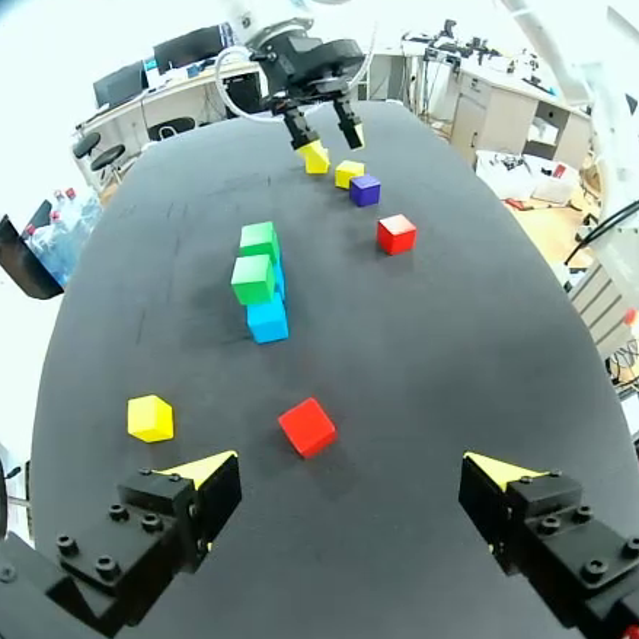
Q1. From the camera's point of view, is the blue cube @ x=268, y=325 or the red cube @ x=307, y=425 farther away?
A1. the blue cube

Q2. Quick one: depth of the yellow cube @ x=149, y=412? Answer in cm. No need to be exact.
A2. 20 cm

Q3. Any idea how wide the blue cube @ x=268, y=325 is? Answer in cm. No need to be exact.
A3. 3 cm

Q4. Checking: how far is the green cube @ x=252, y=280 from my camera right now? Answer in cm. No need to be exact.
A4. 23 cm

